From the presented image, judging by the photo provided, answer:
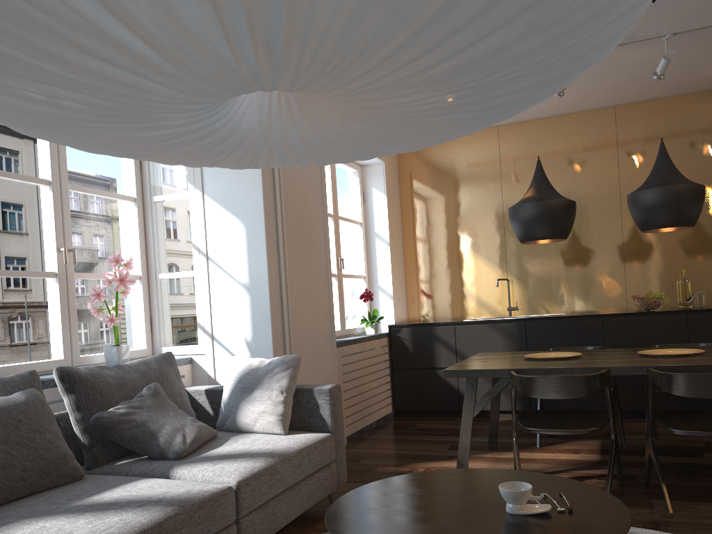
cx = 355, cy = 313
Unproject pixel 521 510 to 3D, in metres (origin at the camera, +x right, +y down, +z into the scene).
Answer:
(0.45, 0.54, 1.69)

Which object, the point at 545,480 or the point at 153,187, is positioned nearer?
the point at 545,480

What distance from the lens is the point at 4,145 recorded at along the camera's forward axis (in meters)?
46.1

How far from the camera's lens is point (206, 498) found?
229 cm

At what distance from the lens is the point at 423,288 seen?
6453 millimetres

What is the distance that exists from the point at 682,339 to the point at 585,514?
3.83 m

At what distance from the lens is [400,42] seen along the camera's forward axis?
0.90 m

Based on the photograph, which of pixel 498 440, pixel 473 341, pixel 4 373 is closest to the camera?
pixel 4 373

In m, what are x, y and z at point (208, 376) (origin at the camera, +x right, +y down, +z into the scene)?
(-0.98, 0.42, 4.08)

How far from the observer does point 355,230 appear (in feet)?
81.2

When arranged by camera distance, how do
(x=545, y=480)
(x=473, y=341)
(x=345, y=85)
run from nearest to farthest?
1. (x=345, y=85)
2. (x=545, y=480)
3. (x=473, y=341)

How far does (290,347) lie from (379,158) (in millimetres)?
2635

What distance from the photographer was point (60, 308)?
11.7ft

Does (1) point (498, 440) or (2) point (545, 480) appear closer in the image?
(2) point (545, 480)

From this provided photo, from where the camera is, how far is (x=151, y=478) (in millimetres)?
2504

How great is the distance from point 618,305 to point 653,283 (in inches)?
14.0

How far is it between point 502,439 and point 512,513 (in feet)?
10.1

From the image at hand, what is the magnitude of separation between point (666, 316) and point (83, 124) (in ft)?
16.0

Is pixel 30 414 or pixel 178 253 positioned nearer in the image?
pixel 30 414

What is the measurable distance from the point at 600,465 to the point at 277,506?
2.16 m

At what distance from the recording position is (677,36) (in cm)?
422

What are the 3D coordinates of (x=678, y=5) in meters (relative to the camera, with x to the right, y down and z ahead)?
(1.97, -1.88, 3.76)

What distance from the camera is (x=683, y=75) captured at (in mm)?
4999
